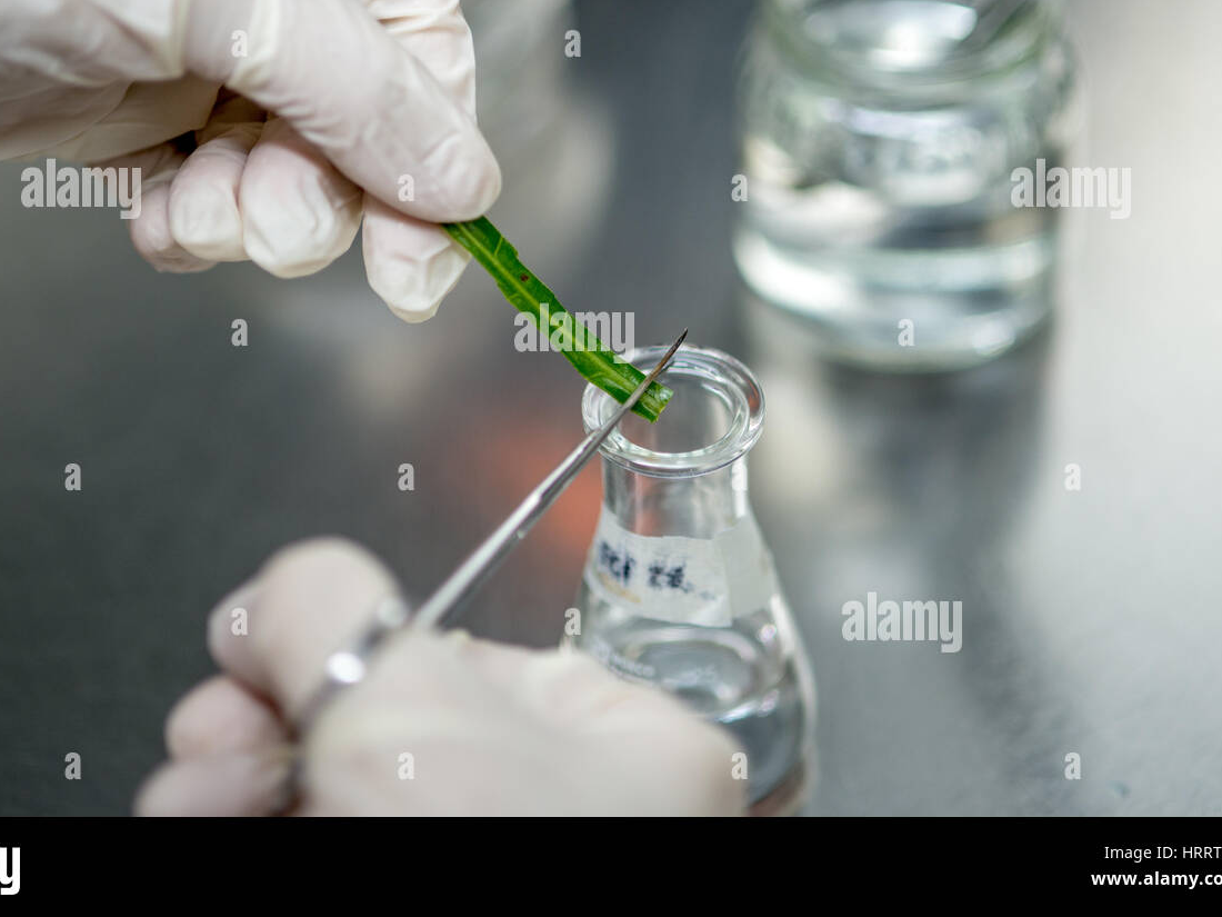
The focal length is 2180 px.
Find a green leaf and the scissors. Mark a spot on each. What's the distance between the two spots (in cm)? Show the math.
Green leaf: pixel (558, 318), depth: about 39.2 cm
Scissors: pixel (469, 569), depth: about 35.1 cm
Gap across the image: about 4.4 cm
Depth gap = 39.2 - 35.1 = 4.1 cm
Distance = sqrt(gap across the image^2 + depth gap^2) = sqrt(4.4^2 + 4.1^2) = 6.0 cm
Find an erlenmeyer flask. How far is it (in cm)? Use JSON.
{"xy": [695, 570], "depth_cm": 39.3}
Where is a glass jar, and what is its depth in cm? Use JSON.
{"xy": [898, 129], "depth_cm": 49.7}
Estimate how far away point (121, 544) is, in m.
0.500
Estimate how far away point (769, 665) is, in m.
0.412
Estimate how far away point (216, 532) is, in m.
0.503
